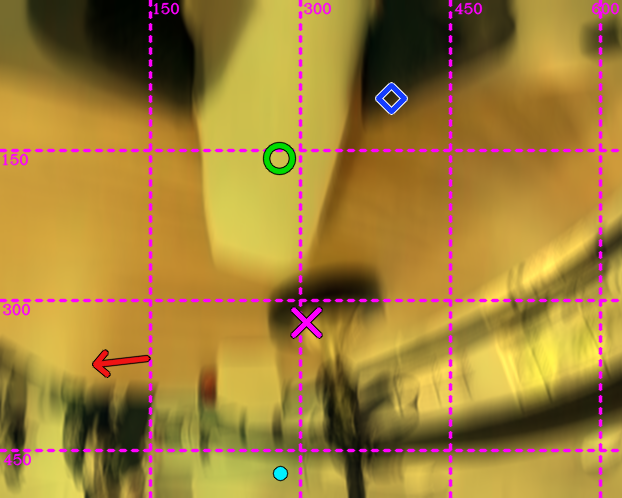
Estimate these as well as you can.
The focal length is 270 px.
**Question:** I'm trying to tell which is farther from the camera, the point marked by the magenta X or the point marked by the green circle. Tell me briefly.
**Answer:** Farther: the point marked by the magenta X

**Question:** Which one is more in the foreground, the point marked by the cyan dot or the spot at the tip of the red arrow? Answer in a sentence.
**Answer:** The spot at the tip of the red arrow is the nearer one.

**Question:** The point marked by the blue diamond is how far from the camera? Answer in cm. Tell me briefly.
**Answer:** Estimated at 6cm.

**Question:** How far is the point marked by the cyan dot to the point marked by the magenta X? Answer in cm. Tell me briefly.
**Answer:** Best guess: 537cm.

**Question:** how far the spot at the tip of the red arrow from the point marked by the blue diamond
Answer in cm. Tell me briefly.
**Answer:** ~63cm

